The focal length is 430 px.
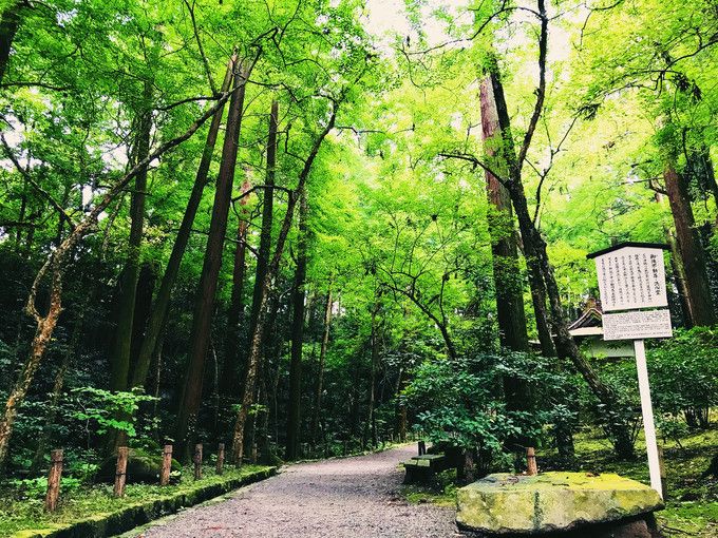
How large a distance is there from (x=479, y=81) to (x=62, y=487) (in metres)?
10.6

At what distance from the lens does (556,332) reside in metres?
7.23

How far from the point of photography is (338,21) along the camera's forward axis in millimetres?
8398

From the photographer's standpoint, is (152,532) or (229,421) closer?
(152,532)

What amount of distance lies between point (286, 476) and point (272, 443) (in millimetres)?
7289

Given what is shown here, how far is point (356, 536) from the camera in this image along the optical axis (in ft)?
15.9

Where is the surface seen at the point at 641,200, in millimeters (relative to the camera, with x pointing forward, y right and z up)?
(15992, 10534, 2540)

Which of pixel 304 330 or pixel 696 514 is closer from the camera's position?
pixel 696 514

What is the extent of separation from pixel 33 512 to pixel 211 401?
1306cm

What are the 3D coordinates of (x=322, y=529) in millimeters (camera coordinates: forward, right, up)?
(5262, -447, -3194)

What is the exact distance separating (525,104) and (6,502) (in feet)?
39.3

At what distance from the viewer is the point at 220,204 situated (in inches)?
408

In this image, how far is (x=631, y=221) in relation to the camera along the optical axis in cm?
1544

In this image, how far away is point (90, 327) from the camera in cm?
1608

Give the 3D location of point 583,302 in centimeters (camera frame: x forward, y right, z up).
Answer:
(2783, 1456, -216)

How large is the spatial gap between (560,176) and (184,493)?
1289cm

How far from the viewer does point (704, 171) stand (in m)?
11.6

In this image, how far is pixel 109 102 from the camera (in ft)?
27.5

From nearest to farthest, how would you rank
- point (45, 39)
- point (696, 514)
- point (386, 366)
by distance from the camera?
point (696, 514), point (45, 39), point (386, 366)

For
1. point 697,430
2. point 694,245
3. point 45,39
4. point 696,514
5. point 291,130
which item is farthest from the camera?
point 291,130

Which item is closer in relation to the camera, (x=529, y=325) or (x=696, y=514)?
(x=696, y=514)

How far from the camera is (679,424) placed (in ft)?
21.8

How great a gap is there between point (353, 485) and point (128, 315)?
20.7 ft
